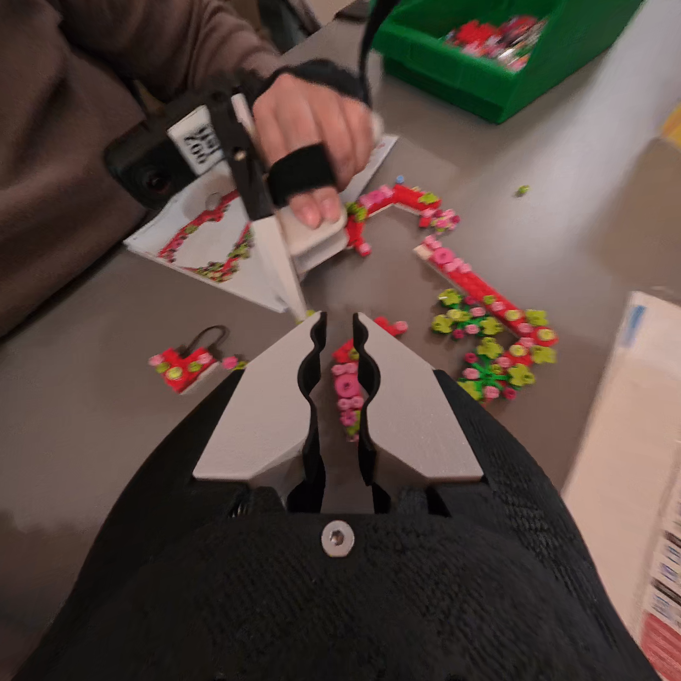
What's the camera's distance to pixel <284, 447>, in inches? Around 2.8 inches.
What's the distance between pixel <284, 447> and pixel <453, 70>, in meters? Close to 0.413 meters.
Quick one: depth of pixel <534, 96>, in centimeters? Estimated at 32.4 centimeters.
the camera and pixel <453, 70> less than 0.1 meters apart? No
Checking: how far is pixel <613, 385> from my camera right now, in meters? It's about 0.193 meters away.
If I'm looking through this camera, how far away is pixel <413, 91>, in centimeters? That's 36.1 centimeters.
